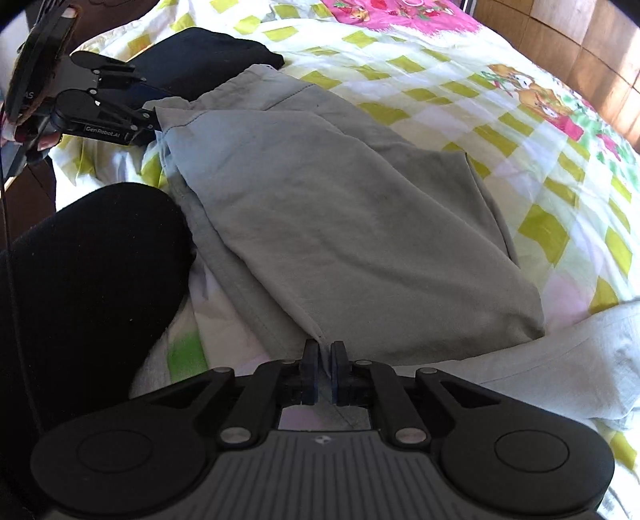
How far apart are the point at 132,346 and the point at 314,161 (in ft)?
0.583

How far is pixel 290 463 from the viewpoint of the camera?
0.048m

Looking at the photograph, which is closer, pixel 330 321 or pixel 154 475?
pixel 154 475

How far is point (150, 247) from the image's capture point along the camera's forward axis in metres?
0.186

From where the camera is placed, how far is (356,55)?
0.415 meters

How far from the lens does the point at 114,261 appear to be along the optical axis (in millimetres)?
161

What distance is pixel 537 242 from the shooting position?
220 mm

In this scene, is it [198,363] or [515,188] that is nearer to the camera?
[198,363]

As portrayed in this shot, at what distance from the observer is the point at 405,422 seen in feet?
0.197

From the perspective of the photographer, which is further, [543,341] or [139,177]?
[139,177]

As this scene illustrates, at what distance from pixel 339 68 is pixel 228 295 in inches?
15.03

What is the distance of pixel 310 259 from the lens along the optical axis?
0.576 feet

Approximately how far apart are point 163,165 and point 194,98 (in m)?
0.123

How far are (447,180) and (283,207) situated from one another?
4.88 inches

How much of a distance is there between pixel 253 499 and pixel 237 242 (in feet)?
0.525

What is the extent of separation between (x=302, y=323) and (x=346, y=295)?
0.094ft

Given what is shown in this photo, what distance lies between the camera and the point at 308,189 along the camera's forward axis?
7.59 inches

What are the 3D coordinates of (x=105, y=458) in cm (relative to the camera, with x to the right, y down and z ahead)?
(-4.3, 3.6, 3.9)

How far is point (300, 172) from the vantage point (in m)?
0.198

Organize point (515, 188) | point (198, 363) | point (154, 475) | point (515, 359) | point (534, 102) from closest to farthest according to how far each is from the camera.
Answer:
1. point (154, 475)
2. point (515, 359)
3. point (198, 363)
4. point (515, 188)
5. point (534, 102)

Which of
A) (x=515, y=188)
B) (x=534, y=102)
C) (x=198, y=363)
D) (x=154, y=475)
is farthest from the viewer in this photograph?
(x=534, y=102)

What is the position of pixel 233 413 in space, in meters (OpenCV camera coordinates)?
(-0.021, 0.032, 0.063)

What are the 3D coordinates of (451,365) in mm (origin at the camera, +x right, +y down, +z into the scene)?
(68, 46, 143)
